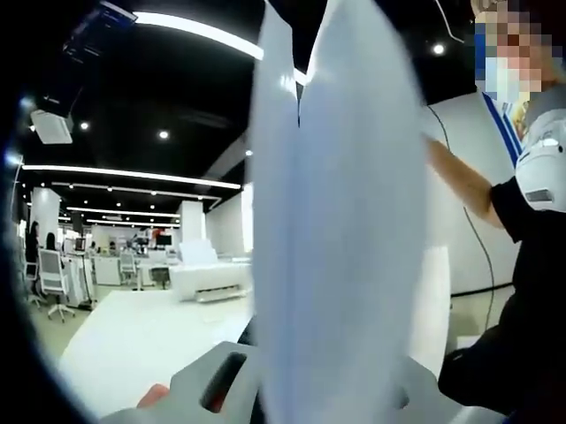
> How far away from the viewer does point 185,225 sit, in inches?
Estimated at 198.4 in.
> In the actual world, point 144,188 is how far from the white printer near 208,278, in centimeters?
Approximately 509.7 cm.
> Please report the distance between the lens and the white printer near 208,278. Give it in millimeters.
752 mm.
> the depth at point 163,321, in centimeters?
It's 39.7 cm away.
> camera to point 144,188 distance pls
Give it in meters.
3.875 m or so.
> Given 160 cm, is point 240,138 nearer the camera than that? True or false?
False.
